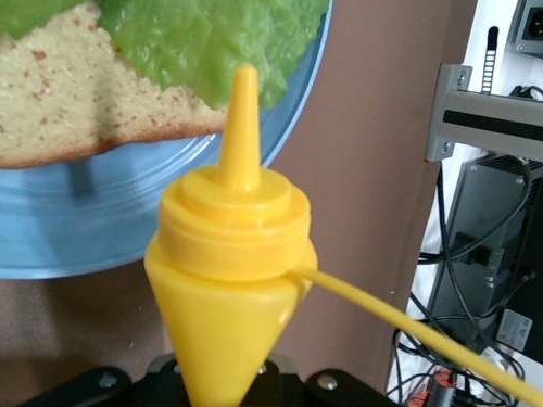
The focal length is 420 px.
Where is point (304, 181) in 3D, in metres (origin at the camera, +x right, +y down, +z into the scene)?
(0.019, -0.013, 0.250)

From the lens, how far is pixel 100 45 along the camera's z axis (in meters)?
0.121

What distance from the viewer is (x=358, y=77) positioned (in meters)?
0.255

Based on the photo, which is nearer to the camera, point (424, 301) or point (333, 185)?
point (333, 185)

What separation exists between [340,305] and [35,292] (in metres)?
0.232

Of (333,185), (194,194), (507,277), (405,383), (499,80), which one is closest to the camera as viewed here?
(194,194)

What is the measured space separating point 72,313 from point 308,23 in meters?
0.152

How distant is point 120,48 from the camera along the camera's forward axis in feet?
0.406

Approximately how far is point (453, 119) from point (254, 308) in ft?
0.961

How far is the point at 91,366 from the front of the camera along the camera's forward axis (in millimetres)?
183

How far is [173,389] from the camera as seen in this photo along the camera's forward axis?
0.111 metres

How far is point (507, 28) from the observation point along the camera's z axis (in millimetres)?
416

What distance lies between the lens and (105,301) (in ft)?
0.583

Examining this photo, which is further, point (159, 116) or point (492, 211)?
point (492, 211)

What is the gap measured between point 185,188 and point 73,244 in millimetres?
64

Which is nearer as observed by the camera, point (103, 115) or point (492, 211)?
point (103, 115)

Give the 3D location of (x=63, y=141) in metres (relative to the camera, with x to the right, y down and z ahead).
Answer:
(-0.063, -0.019, 0.123)

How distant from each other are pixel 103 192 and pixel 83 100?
0.125 ft

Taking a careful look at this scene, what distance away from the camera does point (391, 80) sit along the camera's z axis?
282 mm

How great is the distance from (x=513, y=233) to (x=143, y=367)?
40.7cm

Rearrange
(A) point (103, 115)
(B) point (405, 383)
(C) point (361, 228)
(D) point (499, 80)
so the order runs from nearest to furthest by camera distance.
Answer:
1. (A) point (103, 115)
2. (C) point (361, 228)
3. (D) point (499, 80)
4. (B) point (405, 383)

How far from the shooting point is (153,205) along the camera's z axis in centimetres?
16.0

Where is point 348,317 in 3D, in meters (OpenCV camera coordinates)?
(0.062, 0.093, 0.349)
